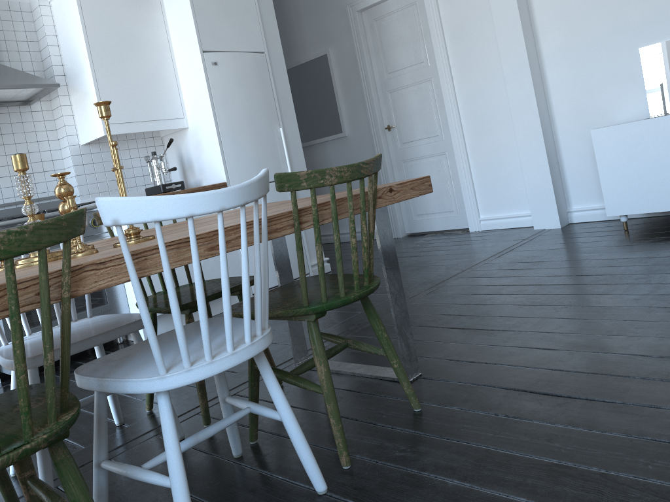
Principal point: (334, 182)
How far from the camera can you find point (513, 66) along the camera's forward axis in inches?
183

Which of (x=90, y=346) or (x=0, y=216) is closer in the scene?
(x=90, y=346)

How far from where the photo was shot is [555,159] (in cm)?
469

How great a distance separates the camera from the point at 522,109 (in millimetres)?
4654

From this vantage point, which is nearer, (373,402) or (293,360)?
(373,402)

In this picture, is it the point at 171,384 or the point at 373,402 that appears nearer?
the point at 171,384

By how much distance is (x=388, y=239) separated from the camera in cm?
210

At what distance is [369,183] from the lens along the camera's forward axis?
176cm

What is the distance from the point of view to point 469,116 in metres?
5.20

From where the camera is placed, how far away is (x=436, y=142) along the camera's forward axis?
5.54m

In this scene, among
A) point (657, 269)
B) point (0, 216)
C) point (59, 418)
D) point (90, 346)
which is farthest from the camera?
point (0, 216)

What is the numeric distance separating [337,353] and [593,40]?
3.59 meters

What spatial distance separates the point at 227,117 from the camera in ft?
13.5

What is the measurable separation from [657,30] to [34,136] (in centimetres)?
444

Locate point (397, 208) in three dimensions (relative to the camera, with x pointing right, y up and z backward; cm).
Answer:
(64, -27, -591)

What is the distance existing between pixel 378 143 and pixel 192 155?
223 cm

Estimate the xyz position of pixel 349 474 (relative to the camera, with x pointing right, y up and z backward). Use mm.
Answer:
(39, -779, -1535)

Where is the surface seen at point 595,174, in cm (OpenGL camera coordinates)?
(205, 6, -454)

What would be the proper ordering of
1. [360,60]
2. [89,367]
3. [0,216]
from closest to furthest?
[89,367], [0,216], [360,60]

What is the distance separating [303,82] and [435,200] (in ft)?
6.77

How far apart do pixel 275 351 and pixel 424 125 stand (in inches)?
132

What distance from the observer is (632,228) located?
13.2ft

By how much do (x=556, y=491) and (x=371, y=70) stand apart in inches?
196
